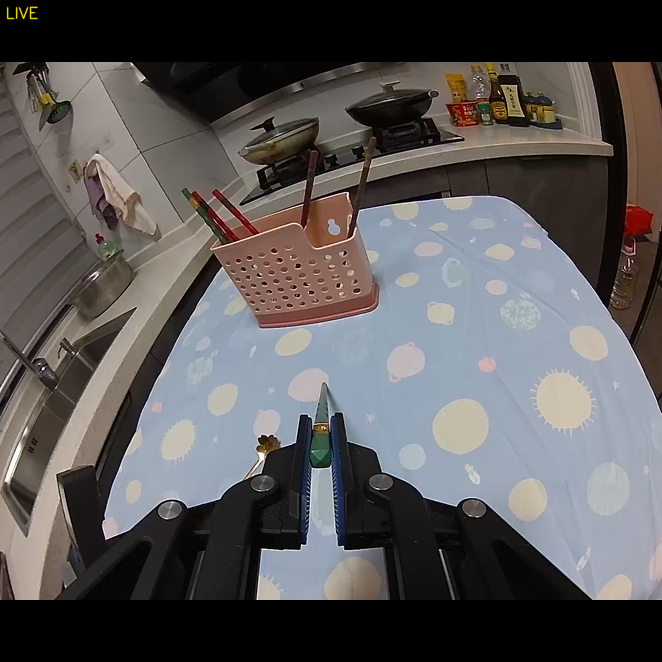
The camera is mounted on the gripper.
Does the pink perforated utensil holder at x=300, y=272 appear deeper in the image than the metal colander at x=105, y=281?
no
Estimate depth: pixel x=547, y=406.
21.4 cm
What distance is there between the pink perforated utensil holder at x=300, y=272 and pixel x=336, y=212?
9.0 cm
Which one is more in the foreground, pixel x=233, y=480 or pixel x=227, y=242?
pixel x=233, y=480
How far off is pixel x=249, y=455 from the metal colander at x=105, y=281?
81.2 cm
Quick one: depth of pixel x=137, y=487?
29.8 cm
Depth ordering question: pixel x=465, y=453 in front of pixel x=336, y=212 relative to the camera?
yes
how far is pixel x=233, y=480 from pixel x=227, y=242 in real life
30.4 cm
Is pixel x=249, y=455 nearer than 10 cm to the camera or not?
no
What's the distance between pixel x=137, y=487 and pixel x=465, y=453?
39.4 cm
